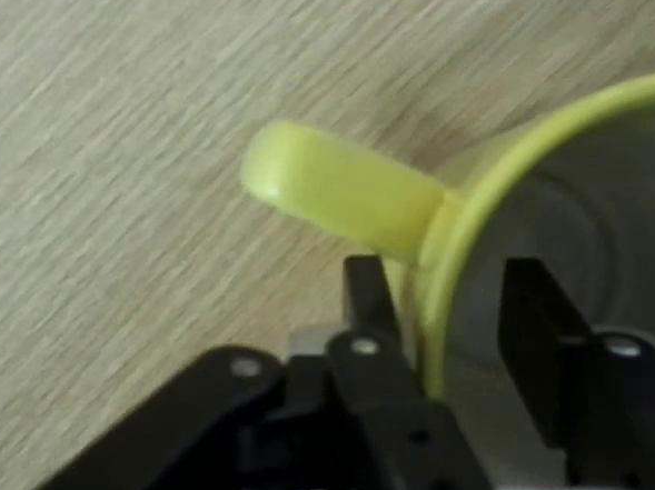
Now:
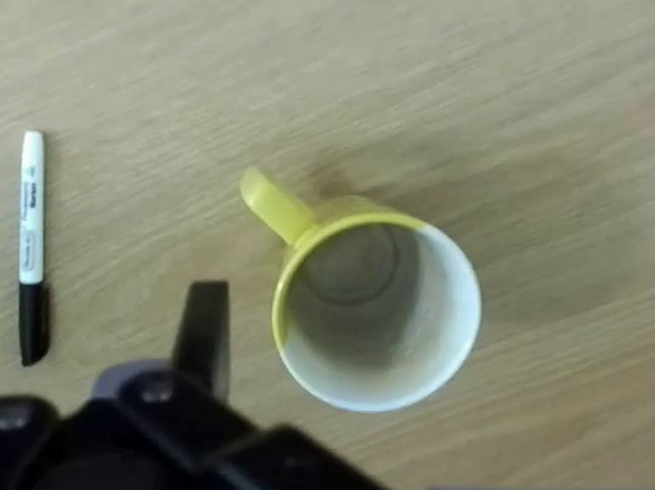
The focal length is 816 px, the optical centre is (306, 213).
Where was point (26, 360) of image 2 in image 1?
out of view
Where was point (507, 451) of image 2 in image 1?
out of view
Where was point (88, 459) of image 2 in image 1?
on the gripper
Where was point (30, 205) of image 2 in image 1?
out of view
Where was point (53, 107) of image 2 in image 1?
out of view
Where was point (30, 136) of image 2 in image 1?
out of view
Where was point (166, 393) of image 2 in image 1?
on the gripper
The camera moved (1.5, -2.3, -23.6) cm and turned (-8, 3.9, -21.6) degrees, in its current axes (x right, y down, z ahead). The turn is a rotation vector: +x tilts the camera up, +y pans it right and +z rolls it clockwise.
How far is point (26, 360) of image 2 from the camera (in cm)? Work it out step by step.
Same point in image 1: out of view, so can't triangulate
Estimated depth ≈ 46.8 cm
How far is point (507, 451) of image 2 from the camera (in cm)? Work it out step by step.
Same point in image 1: out of view, so can't triangulate
Estimated depth ≈ 52.3 cm
